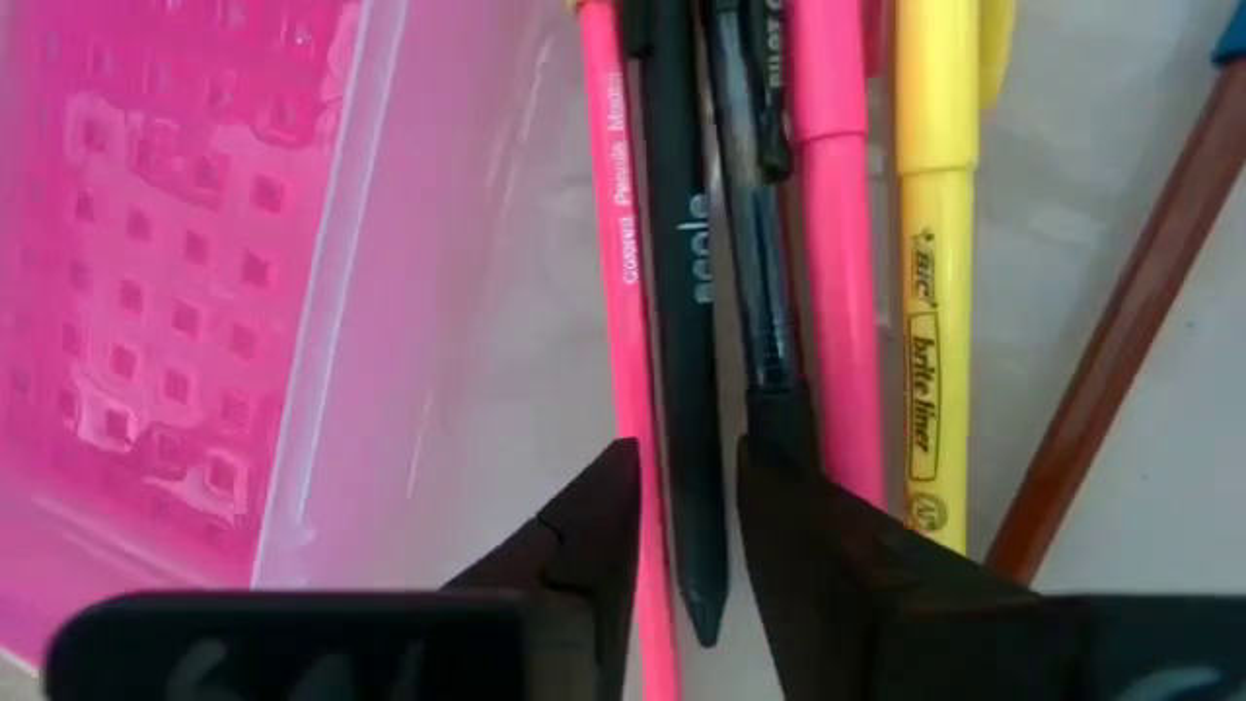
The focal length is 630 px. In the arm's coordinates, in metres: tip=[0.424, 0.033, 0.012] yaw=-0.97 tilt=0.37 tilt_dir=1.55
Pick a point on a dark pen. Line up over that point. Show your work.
Dark pen: at (680, 293)
Where the gripper would land: (686, 460)
Gap right in the picture ≈ 0.000 m
Gap up in the picture ≈ 0.029 m
Picture right, in the arm's axes = (cos(yaw), sin(yaw)) = (cos(-0.97), sin(-0.97)) = (0.565, -0.825)
Picture up, in the arm's axes = (-sin(yaw), cos(yaw)) = (0.825, 0.565)
Move = gap right * picture right + gap up * picture up = 0.000 * (0.565, -0.825) + 0.029 * (0.825, 0.565) = (0.024, 0.016) m
Target = tip + move = (0.424, 0.033) + (0.024, 0.016) = (0.448, 0.049) m
Distance to move = sqrt(0.024^2 + 0.016^2) = 0.029 m
Lined up before moving (within 0.02 m)? 0.029 >= 0.02, so no
